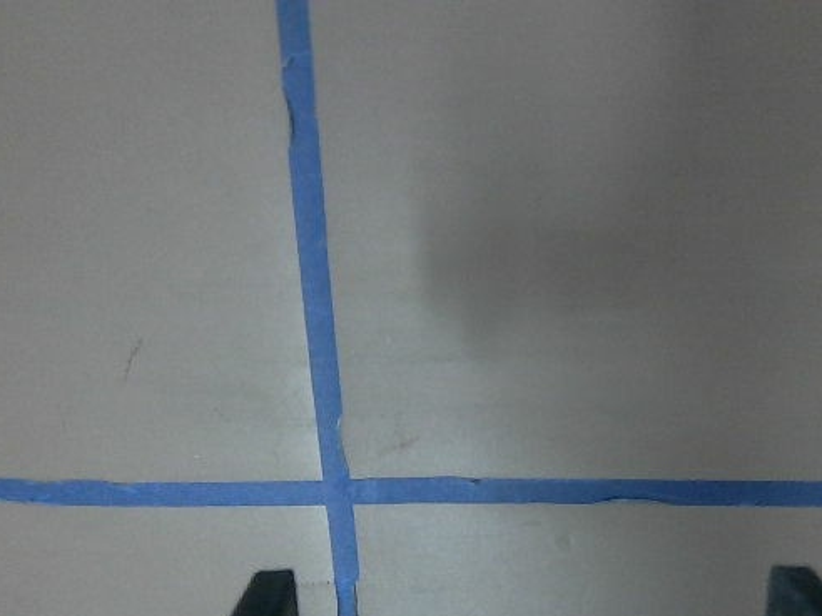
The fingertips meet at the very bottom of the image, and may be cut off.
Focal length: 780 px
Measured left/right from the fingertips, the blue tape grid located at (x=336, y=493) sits seven centimetres to the left.
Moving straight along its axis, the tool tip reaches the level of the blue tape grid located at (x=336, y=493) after twelve centimetres.
